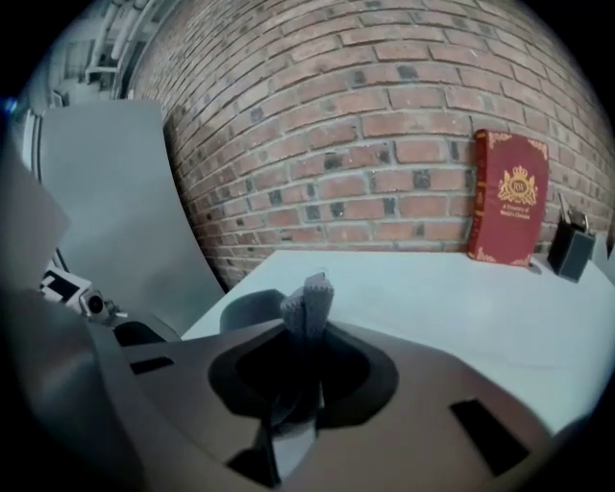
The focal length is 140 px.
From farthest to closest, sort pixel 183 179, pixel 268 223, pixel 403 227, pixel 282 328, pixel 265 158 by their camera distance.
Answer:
pixel 183 179
pixel 268 223
pixel 265 158
pixel 403 227
pixel 282 328

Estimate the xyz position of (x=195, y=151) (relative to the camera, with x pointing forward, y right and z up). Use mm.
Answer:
(404, -437, 366)

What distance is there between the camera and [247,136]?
1.071ft

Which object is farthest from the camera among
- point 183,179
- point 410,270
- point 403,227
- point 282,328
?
point 183,179

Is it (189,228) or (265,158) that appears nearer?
(265,158)

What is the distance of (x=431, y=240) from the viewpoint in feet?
0.96

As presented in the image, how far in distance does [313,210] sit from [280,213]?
105 millimetres

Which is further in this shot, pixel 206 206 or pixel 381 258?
pixel 206 206

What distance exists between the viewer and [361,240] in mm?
362

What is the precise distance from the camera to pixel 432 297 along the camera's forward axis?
19.7 cm

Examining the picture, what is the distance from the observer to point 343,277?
0.30 meters

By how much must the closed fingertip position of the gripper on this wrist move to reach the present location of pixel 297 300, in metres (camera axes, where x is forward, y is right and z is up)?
(-0.019, -0.001, 0.020)

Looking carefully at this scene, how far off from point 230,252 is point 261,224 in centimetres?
26.1

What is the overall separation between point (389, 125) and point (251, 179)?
0.38 meters

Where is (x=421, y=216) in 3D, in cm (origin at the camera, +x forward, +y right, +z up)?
(28.1, 25.4, 7.1)

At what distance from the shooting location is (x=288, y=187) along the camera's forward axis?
1.191 ft

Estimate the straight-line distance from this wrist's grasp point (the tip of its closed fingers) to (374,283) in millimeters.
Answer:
205

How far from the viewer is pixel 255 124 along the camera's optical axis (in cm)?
30.3

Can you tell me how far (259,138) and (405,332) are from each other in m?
0.51

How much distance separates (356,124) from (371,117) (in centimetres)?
3.3

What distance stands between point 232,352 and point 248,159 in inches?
17.78

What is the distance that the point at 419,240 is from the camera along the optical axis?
0.31 m

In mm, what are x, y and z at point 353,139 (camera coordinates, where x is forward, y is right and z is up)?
(259, 91, 229)

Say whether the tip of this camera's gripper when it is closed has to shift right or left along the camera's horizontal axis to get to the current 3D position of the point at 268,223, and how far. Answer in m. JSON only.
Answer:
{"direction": "left", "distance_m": 0.125}

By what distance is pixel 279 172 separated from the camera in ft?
1.15

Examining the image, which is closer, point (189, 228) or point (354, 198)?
point (354, 198)

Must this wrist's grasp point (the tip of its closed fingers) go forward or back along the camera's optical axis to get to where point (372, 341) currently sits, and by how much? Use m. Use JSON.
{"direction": "back", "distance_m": 0.038}
